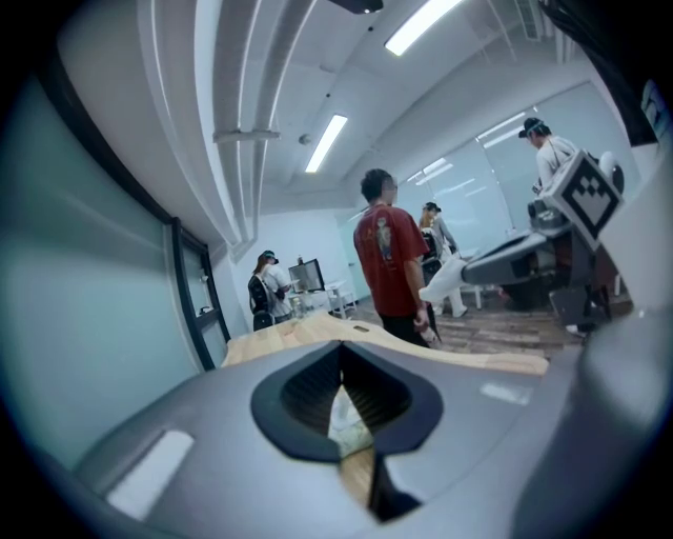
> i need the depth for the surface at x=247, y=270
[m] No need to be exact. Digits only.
2.9
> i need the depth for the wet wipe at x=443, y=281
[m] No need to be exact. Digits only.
0.2
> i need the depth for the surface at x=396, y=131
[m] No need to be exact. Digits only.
2.6
